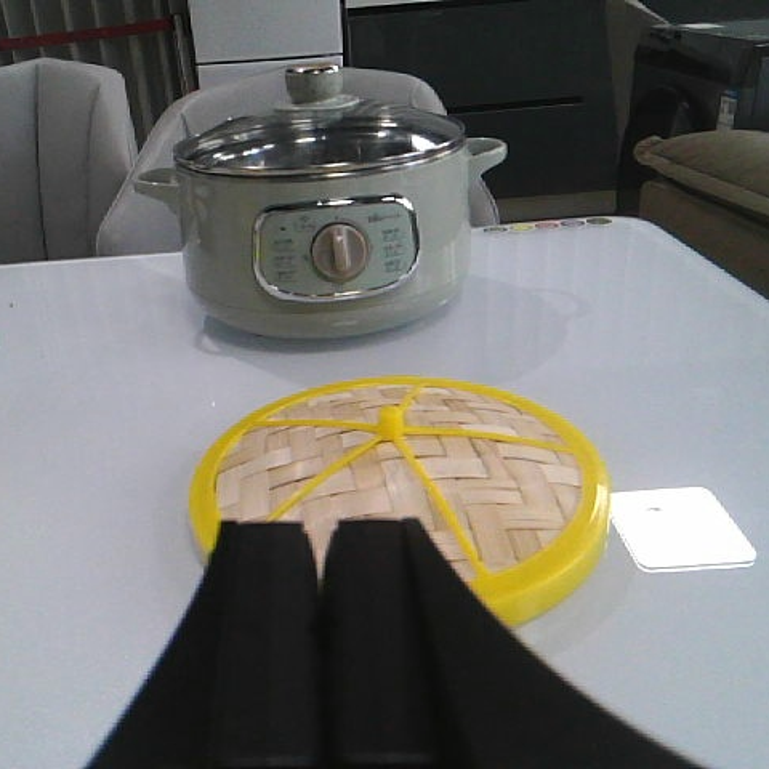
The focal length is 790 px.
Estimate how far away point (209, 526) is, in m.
0.396
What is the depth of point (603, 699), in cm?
31.2
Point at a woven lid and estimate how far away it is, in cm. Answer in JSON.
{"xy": [503, 481], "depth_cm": 39.2}
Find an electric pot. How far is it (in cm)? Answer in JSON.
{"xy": [322, 209], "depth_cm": 55.6}
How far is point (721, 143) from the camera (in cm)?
151.7
